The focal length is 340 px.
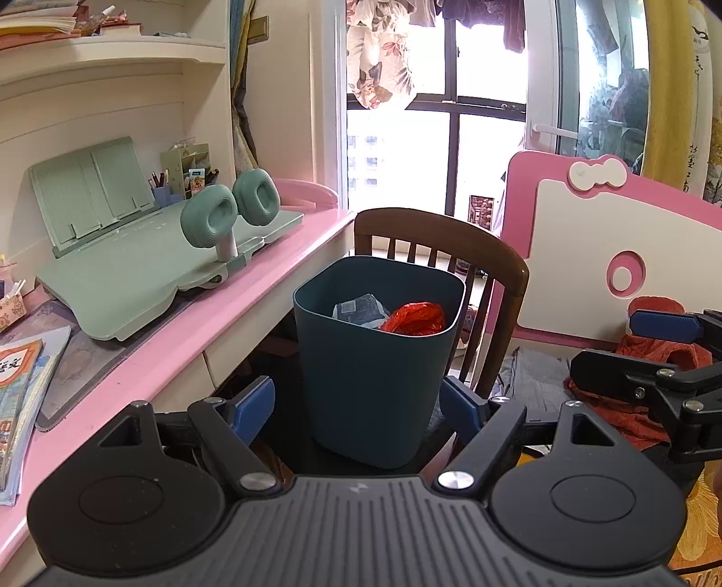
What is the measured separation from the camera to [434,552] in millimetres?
41

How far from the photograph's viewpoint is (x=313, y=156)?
0.90 meters

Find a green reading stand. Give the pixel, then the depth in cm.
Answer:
[136,271], 44.4 cm

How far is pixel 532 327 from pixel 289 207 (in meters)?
0.71

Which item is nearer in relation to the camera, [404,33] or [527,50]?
[527,50]

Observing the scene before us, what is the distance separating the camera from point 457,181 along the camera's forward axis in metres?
2.34

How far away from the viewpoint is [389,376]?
1.352 feet

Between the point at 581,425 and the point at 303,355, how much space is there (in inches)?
16.36

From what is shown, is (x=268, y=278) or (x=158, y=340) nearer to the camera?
(x=158, y=340)

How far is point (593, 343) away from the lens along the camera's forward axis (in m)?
0.70

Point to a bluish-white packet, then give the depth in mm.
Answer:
(359, 309), 577 mm

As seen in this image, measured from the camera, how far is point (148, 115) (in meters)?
0.69

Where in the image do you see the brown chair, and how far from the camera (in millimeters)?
(497, 271), 585 millimeters

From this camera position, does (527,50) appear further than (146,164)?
No

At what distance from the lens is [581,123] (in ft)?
2.25

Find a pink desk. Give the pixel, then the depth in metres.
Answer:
(190,343), 0.370 metres

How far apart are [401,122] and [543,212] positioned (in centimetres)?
197.1

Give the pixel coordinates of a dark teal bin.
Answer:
[375, 361]

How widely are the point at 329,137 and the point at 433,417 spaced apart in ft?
2.65

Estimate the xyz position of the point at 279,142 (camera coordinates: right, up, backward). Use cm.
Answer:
(-23.4, 47.7, -90.2)

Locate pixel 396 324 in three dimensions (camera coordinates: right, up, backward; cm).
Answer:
(5.4, -3.1, -48.2)

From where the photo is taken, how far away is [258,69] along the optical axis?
0.80 metres

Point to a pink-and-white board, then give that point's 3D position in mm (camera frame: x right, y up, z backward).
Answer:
(609, 253), at (584, 114, -617)
